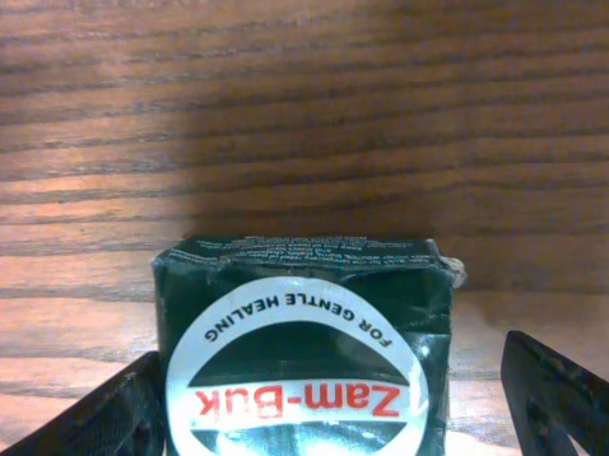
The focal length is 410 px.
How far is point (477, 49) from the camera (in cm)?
9.9
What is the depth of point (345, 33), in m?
0.099
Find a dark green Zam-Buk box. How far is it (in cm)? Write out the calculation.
Location: (303, 320)
Edge pixels: (159, 347), (449, 347)
Size in the image = 449 - 159 = 290 px
True size ~ 5.5 cm
Depth = focal length * true size / size in the image = 410 * 5.5 / 290 = 7.8 cm
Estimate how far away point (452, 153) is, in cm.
10.2
